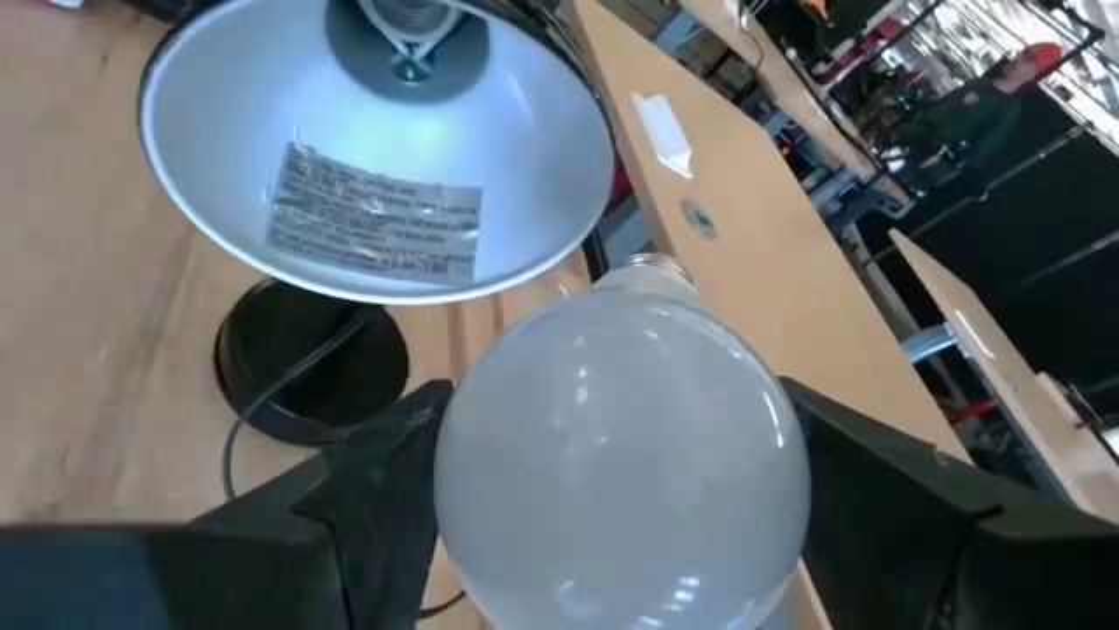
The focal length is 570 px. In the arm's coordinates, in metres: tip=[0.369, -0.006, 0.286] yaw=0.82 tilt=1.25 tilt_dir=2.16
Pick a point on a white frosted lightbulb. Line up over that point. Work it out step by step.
White frosted lightbulb: at (611, 464)
Spot straight below the gripper: (613, 407)
Gap right in the picture ≈ -0.012 m
Gap up in the picture ≈ -0.024 m
Picture right, in the arm's axes = (cos(yaw), sin(yaw)) = (cos(0.82), sin(0.82)) = (0.682, 0.731)
Picture up, in the arm's axes = (-sin(yaw), cos(yaw)) = (-0.731, 0.682)
Move = gap right · picture right + gap up · picture up = -0.012 · (0.682, 0.731) + (-0.024) · (-0.731, 0.682) = (0.009, -0.025) m
New position = tip + move = (0.369, -0.006) + (0.009, -0.025) = (0.378, -0.031) m
Distance to move = √(0.009² + (-0.025)²) = 0.027 m
Already lined up (within 0.02 m)? 0.027 ≥ 0.02, so no
